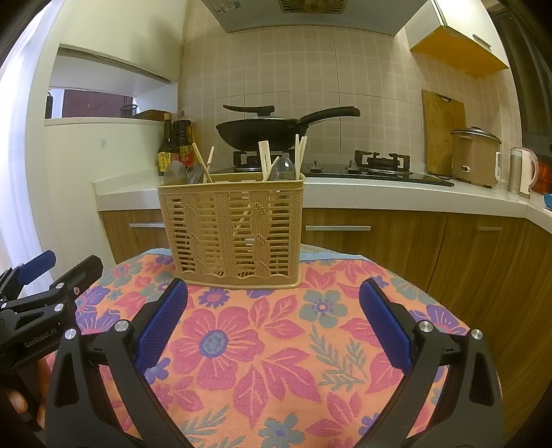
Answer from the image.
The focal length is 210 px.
Tell me: point (457, 235) or the tan slatted plastic utensil basket at (235, 231), which is nearer the camera? Return JSON.

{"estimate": "tan slatted plastic utensil basket at (235, 231)"}

Give me the depth of point (318, 114). (Unit: inches) No need to be exact. Return JSON.

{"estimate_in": 20}

What distance separates point (232, 360) from the camera in inches? No need to be exact. Return JSON.

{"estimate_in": 7}

From the camera, how far is point (349, 213) in inches? No need to be exact. Return JSON.

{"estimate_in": 17}

What distance separates point (286, 72) from the camera in inches? No need to be exact. Return JSON.

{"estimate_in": 32}

depth check: point (175, 71) vs point (223, 386), which is farther
Return JSON.

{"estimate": "point (175, 71)"}

Distance, the tan slatted plastic utensil basket at (235, 231) to point (286, 72) in inches? No need to be exact. Return JSON.

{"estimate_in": 37}

Say how far point (457, 235) is from point (349, 213). (Unit: inches) No need to be exact. Return JSON.

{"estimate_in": 13}

